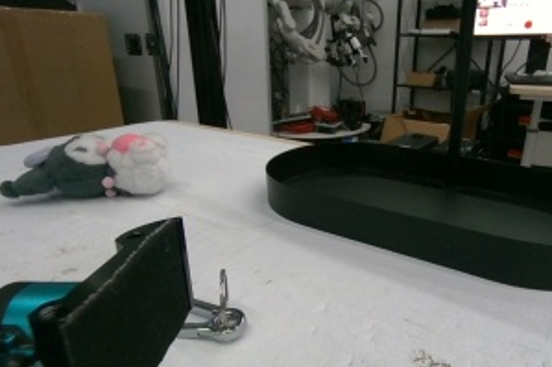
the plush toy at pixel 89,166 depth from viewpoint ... 34.3 cm
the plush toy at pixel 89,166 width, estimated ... 5.4 cm
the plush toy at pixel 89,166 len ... 12.3 cm
